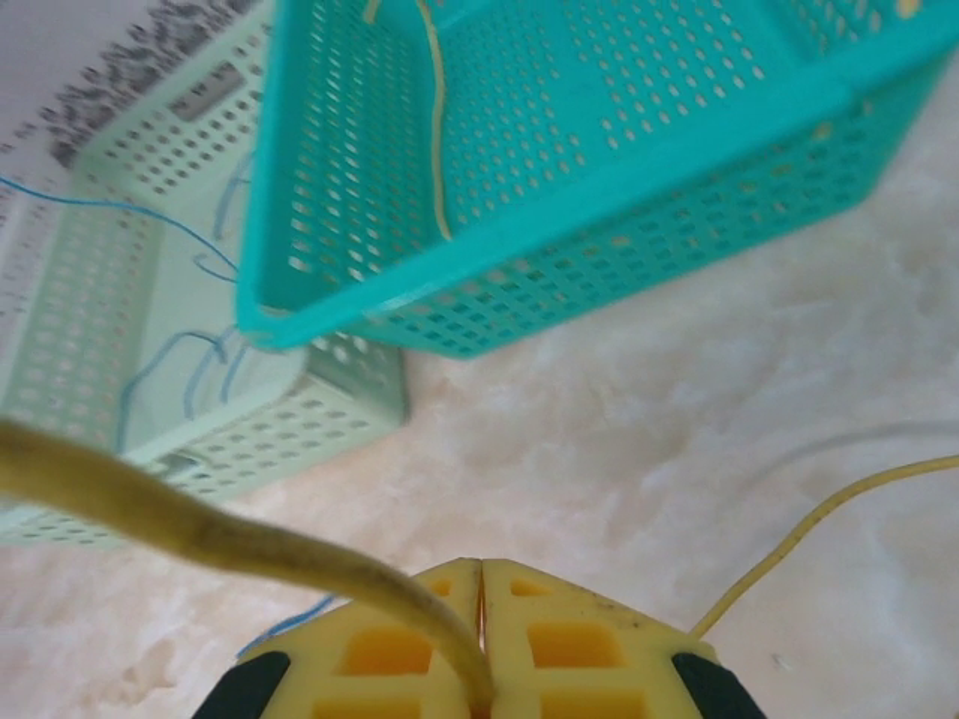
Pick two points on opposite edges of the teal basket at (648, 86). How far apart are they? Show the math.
True size ≈ 23.7 cm
Edges: (256, 179), (877, 179)
Size in pixels = 877 - 256 = 621 px
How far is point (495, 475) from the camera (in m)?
0.257
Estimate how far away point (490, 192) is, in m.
0.328
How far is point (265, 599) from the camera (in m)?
0.292
